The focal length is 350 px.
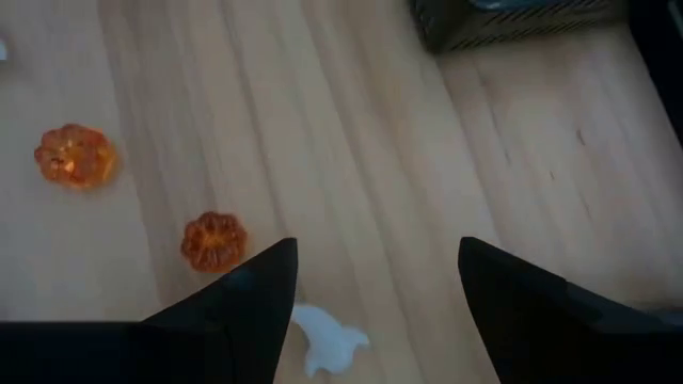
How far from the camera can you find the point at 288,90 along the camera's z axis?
15.5 centimetres

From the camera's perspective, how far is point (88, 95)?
0.137 metres

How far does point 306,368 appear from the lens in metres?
0.135

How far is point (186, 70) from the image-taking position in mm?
147

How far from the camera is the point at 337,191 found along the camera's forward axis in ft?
0.496

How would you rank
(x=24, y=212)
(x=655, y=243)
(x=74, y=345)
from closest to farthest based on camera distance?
(x=74, y=345)
(x=24, y=212)
(x=655, y=243)

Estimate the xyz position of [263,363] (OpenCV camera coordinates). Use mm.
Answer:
(-18, 38, 77)

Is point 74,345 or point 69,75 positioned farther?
point 69,75

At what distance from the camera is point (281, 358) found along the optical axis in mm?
134

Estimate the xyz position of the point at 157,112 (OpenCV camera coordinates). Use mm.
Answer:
(-77, -33, 142)

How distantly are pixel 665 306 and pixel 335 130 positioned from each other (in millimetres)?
187

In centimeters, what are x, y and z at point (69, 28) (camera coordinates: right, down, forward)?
(-11.3, -6.7, 14.1)

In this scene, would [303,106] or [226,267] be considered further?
[303,106]

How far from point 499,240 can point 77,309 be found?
0.572 feet

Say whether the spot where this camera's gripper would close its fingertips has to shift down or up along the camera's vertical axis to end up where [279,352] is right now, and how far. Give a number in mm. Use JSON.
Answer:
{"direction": "down", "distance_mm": 23}

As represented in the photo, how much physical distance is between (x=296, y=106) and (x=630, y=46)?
20.0 centimetres

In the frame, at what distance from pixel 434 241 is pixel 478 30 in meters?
0.091

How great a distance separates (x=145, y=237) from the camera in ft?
0.434

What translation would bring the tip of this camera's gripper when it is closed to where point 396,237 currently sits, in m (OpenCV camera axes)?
(0.012, 0.001, 0.044)

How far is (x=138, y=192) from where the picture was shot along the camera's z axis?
0.442 feet

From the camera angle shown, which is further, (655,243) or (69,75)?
(655,243)

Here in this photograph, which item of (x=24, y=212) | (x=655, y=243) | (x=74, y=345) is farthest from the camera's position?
(x=655, y=243)

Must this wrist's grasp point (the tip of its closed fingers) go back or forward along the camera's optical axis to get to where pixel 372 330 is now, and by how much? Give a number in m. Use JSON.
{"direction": "forward", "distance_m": 0.034}

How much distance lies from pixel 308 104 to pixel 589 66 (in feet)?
0.529

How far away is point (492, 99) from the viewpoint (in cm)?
17.6

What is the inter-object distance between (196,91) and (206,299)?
108 mm

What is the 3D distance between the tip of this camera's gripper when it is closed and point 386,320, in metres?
0.050
